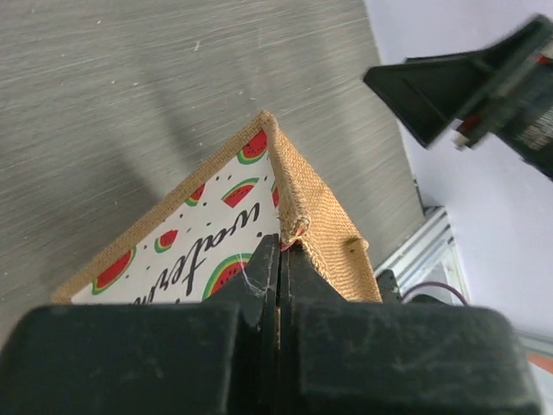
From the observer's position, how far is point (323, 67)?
0.527m

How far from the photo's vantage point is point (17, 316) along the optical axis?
1.028 ft

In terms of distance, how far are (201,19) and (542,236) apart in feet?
2.099

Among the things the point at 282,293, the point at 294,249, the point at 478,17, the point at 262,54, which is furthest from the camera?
the point at 478,17

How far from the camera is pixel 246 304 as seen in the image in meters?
0.082

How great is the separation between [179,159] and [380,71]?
23.0 centimetres

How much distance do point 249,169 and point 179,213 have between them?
2.33 inches

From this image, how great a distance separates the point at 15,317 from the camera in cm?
31.2

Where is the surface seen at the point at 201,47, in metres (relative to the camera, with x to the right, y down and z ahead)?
(-0.087, -0.184, 0.413)

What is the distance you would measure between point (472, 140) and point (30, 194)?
1.209 feet

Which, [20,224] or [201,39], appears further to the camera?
[201,39]

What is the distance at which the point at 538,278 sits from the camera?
64.7 cm

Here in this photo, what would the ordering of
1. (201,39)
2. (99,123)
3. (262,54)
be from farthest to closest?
(262,54), (201,39), (99,123)

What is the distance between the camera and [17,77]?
0.312 m

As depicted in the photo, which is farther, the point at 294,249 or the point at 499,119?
the point at 499,119

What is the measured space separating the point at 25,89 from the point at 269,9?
30.4 centimetres

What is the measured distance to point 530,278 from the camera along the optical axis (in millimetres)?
659

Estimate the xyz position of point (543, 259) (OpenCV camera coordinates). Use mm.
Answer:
(474, 93, 625)

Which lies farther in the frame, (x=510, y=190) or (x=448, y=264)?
(x=448, y=264)

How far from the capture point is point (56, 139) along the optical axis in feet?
1.083

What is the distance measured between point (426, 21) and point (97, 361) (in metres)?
0.692

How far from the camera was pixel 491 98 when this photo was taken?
0.237 meters

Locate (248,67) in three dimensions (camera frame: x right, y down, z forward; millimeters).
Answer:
(-35, -176, 451)
